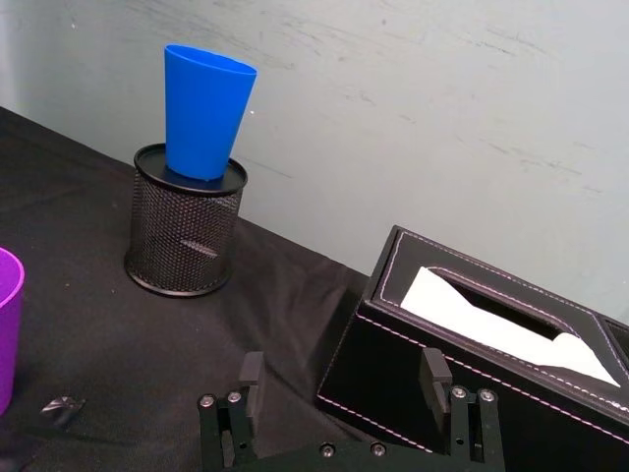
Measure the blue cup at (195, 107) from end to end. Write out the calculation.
Real size ~ 9.4 cm
Edges: (175, 171), (213, 53)
Apparent size = sqrt((213 - 175)**2 + (171 - 53)**2) = 124 px
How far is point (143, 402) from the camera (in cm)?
22.8
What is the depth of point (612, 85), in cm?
54.0
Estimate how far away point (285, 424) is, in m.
0.244
